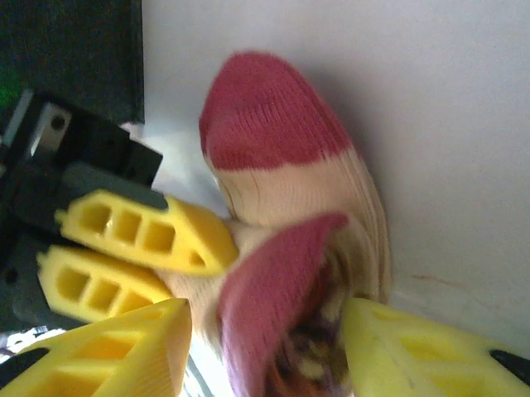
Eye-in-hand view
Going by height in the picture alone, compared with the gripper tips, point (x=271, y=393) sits lower.
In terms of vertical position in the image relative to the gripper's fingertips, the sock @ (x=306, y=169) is further up.
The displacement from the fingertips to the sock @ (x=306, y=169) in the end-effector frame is 0.4 in to the right, 1.4 in up and 0.9 in forward.
